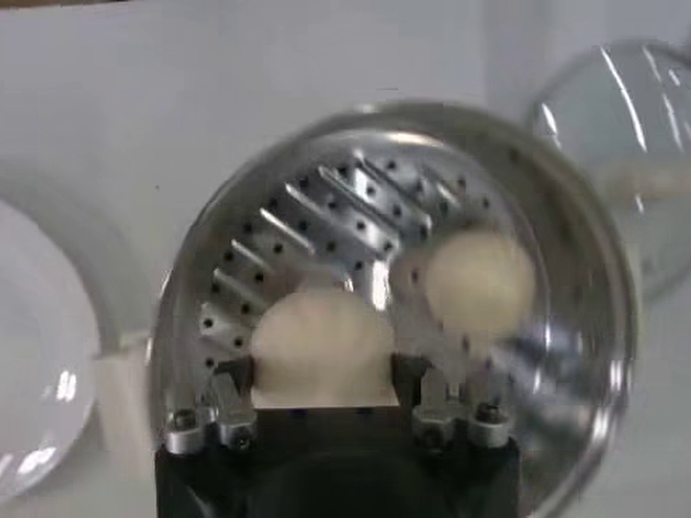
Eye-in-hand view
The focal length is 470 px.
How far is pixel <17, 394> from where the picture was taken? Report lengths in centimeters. The camera is separated from pixel <17, 394> by 41.3 centimeters.
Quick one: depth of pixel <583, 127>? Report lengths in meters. The estimated depth of pixel <583, 127> from the camera is 0.523 meters.
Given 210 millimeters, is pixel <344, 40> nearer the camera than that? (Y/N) N
